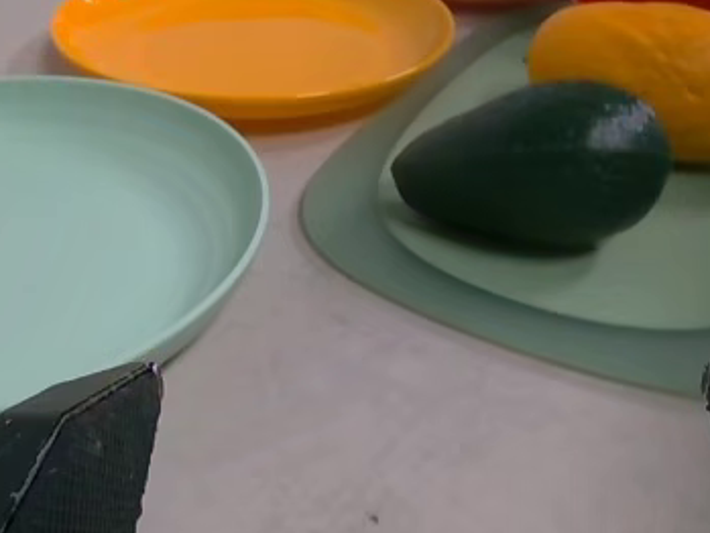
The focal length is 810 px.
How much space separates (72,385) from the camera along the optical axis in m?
0.088

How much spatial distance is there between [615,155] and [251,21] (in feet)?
0.815

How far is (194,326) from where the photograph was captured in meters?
0.212

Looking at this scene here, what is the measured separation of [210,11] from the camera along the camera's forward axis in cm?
43.1

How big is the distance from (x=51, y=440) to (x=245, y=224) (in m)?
0.190

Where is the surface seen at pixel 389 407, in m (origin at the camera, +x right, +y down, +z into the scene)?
(0.009, 0.038, 0.216)

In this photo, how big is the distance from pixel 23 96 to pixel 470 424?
0.714 ft

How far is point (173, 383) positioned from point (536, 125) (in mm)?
130

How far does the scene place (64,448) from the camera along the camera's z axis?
73 millimetres

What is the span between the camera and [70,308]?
0.240 meters

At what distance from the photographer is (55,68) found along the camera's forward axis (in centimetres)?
37.4

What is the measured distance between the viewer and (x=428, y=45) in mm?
386

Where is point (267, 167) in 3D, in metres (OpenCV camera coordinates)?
(-0.034, -0.038, 0.312)

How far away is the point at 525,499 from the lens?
0.193 m

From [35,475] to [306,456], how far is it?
139mm

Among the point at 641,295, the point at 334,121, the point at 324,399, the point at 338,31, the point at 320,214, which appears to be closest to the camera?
the point at 324,399

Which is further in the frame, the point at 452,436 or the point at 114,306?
the point at 114,306

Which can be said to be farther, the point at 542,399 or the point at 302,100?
the point at 302,100

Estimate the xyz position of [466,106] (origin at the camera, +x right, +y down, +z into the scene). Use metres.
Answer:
(0.048, -0.068, 0.348)

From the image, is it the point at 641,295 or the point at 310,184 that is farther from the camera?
the point at 310,184

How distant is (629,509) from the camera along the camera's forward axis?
0.628ft

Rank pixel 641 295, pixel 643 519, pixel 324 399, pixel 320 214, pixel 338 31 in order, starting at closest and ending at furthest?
1. pixel 643 519
2. pixel 324 399
3. pixel 641 295
4. pixel 320 214
5. pixel 338 31

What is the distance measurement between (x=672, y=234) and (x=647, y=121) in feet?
0.165
